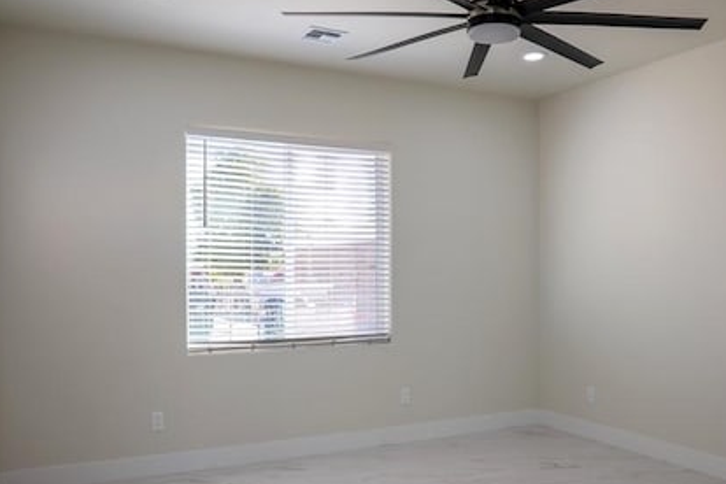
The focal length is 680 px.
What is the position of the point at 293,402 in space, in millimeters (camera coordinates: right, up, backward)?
(-513, -1194, -5034)

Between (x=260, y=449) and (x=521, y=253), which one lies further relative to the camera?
(x=521, y=253)

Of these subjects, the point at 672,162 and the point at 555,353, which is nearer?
the point at 672,162

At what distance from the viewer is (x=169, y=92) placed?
4.75 meters

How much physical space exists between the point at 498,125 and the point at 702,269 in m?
2.15

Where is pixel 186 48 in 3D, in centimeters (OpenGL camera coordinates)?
(-119, 131, -476)

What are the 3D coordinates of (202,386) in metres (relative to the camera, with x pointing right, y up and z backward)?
(-1.11, -1.01, -4.74)

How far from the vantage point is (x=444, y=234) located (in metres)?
5.72

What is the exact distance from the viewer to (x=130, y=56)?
183 inches

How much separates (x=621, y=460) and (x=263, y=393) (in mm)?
2639

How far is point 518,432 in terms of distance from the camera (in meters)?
5.72

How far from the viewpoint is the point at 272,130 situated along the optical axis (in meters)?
5.06

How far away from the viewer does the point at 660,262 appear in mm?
4929

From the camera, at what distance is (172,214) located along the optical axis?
4705mm

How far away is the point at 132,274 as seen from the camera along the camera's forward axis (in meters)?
4.57

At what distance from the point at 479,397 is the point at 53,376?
3.35m

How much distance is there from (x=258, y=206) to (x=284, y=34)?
123 cm

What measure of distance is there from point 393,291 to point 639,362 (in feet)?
6.42

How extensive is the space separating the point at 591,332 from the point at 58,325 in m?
3.98

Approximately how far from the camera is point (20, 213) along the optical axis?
169 inches
